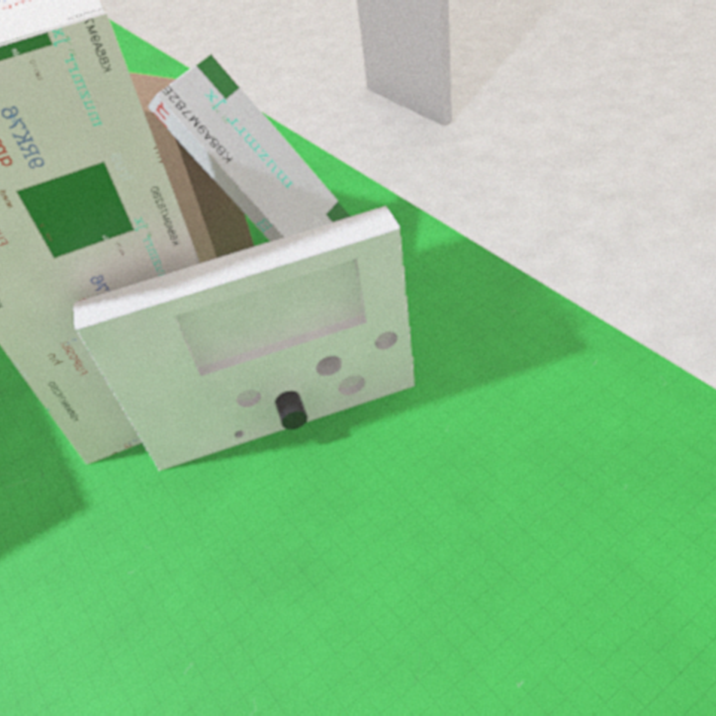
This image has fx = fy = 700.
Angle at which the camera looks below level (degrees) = 47
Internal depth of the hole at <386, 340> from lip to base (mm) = 7
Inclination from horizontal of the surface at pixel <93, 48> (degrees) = 90
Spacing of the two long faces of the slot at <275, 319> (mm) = 46
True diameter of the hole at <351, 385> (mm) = 17
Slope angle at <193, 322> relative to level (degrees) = 90
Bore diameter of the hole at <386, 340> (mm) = 14
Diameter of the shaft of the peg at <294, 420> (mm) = 16
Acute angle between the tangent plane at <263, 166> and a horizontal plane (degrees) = 50
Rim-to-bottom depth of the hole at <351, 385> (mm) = 6
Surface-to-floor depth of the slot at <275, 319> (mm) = 7
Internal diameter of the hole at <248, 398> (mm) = 14
